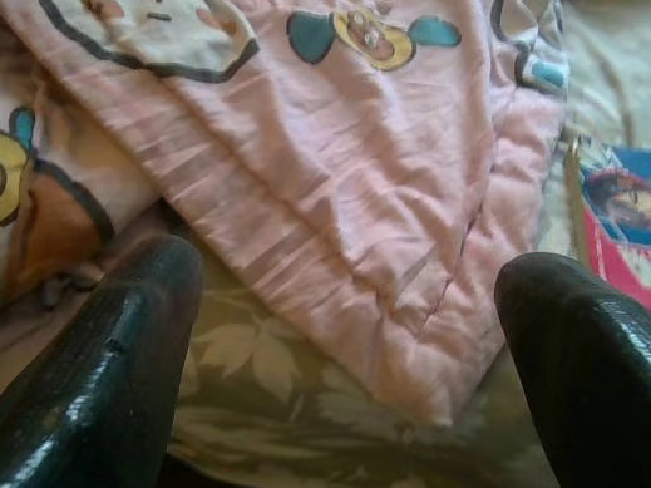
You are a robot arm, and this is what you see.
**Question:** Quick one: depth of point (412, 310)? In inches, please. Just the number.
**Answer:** 12.0

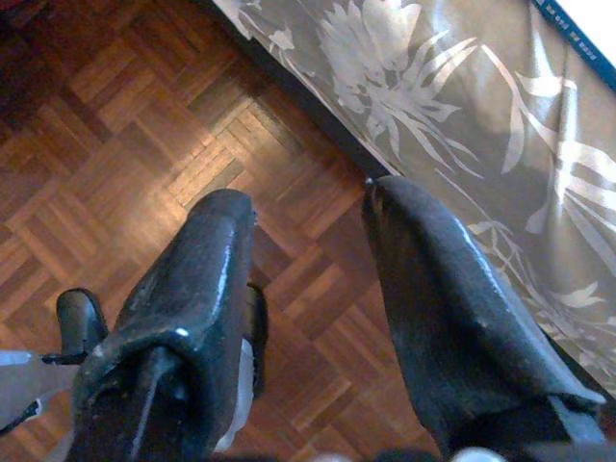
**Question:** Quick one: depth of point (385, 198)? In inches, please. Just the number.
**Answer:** 3.4

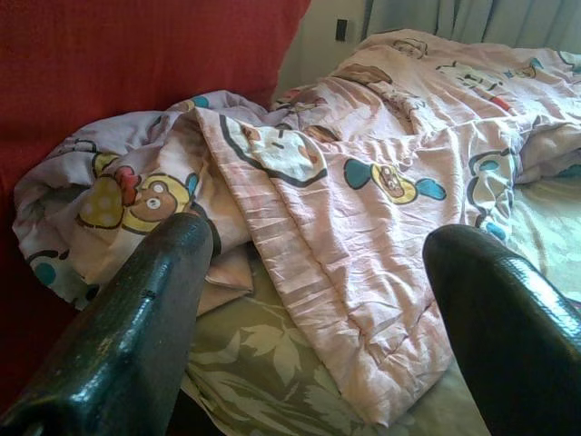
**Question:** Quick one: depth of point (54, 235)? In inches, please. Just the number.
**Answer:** 16.7

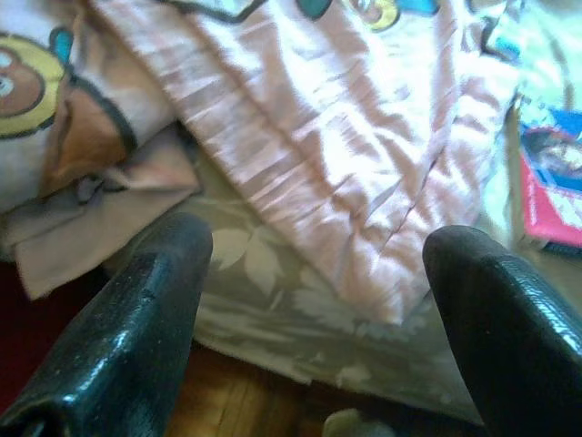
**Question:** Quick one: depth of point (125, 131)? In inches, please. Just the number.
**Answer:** 10.3

